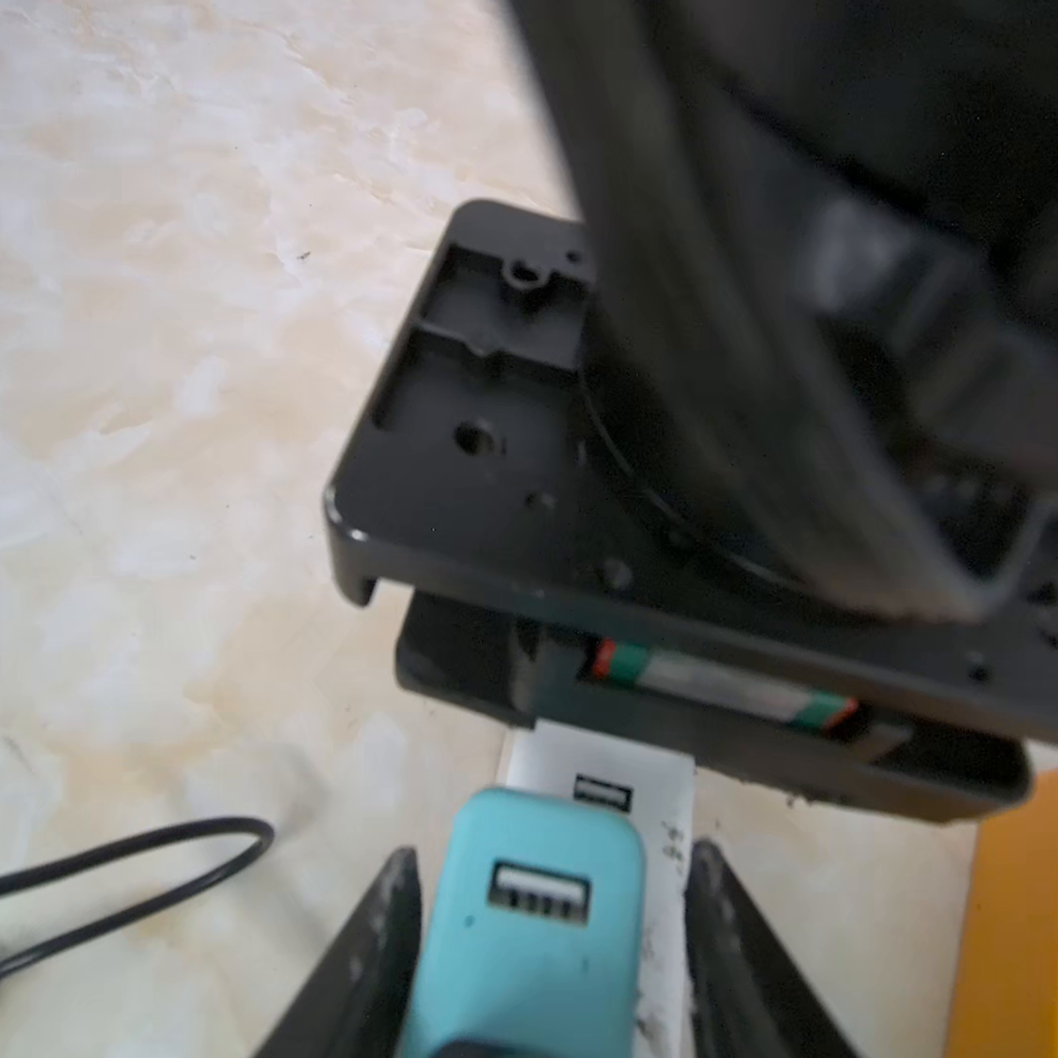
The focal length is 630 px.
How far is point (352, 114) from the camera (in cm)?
30.5
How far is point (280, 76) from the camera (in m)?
0.31
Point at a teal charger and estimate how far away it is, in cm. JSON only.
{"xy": [527, 967], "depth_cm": 7.1}
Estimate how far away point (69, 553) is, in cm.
16.6
